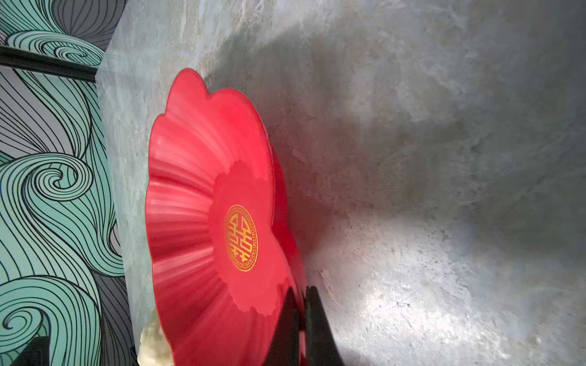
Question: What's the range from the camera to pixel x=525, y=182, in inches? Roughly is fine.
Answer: 3

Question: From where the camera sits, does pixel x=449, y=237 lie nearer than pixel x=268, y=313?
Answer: Yes.

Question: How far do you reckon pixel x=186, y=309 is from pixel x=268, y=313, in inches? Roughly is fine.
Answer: 4

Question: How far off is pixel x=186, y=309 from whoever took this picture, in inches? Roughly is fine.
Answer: 9

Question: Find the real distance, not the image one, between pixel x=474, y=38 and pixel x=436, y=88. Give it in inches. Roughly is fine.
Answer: 1

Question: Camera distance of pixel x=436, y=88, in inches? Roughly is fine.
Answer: 4

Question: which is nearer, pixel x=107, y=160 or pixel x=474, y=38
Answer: pixel x=474, y=38

